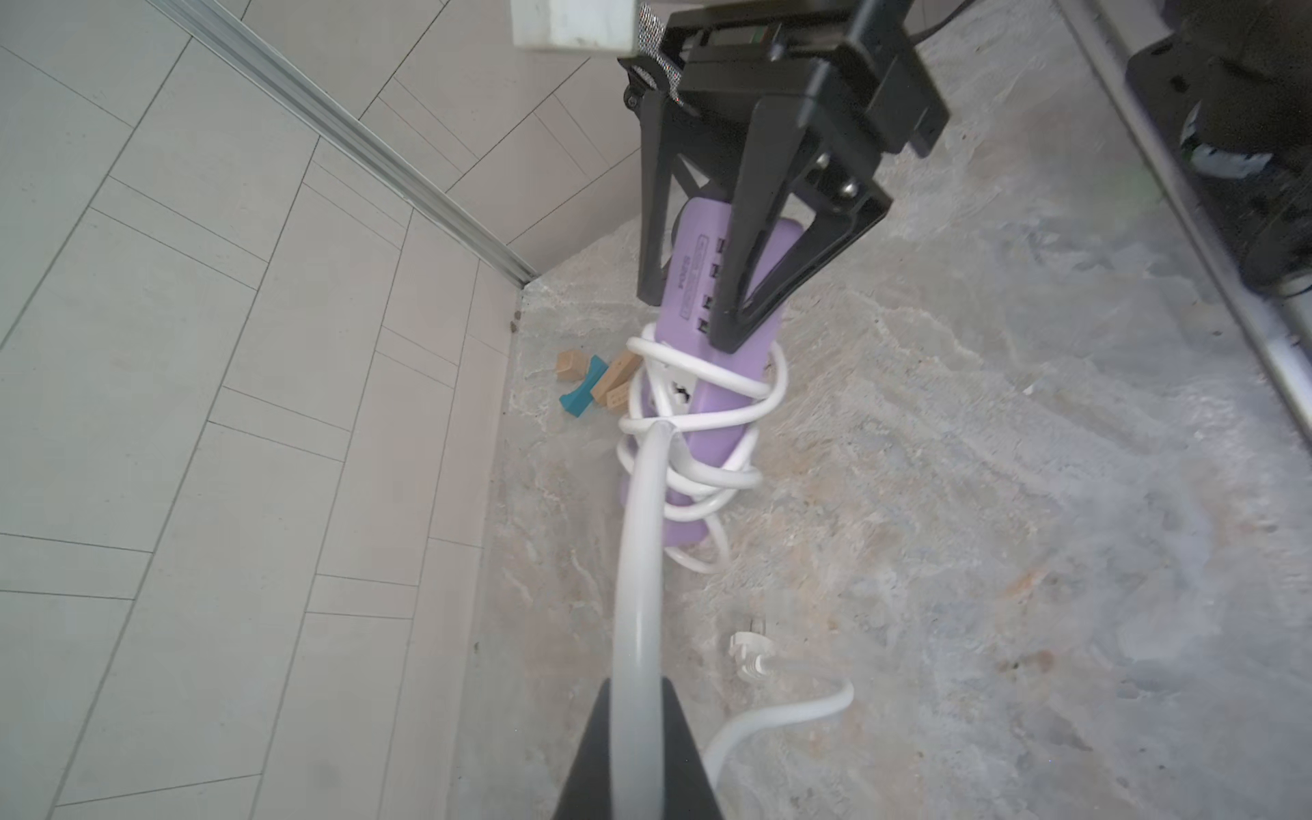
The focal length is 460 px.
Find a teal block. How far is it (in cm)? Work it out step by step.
Position in the image: (576, 400)
Opposite edges: (567, 410), (605, 362)
Apparent span = √((605 − 567)² + (410 − 362)²) = 61 px
Physical span ≈ 7.6 cm
Distance = focal length × physical span ÷ apparent span = 460 × 7.6 ÷ 61 = 57.3 cm
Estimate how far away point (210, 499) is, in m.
0.440
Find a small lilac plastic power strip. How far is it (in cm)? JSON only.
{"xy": [704, 220], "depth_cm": 20.4}
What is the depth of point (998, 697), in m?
0.288
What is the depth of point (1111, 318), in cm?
31.9
